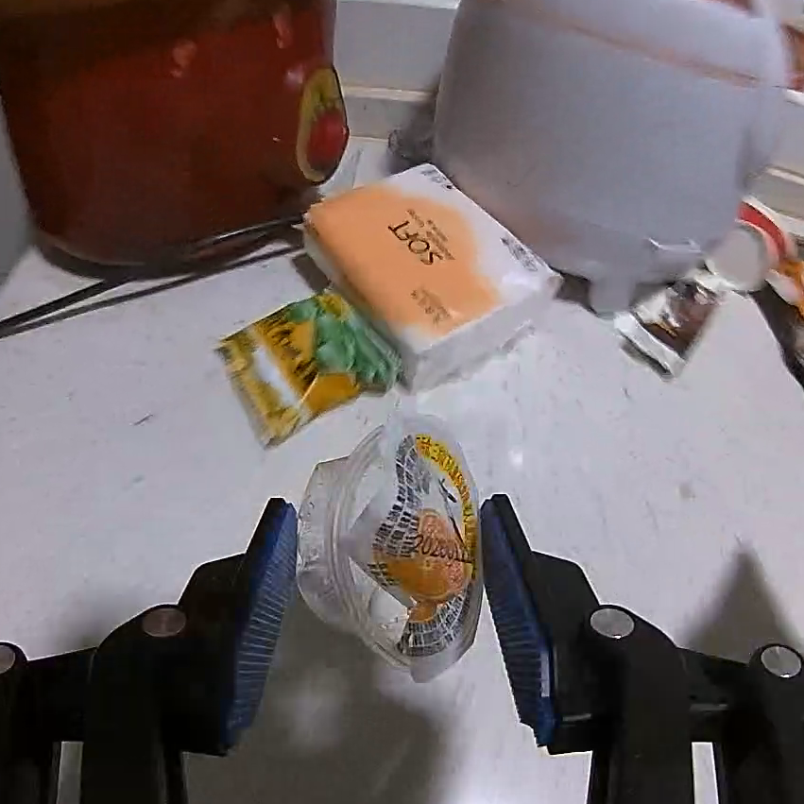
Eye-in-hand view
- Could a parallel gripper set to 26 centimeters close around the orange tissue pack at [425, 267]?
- Yep.
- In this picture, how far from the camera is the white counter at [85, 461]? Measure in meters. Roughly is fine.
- Approximately 0.23 meters.
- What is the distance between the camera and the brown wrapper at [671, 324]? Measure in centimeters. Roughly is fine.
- Approximately 33 centimeters.
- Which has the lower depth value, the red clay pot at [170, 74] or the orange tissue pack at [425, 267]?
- The red clay pot.
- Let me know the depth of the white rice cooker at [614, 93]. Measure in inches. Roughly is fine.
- Approximately 9 inches.
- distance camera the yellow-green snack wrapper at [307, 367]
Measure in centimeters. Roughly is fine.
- Approximately 26 centimeters.
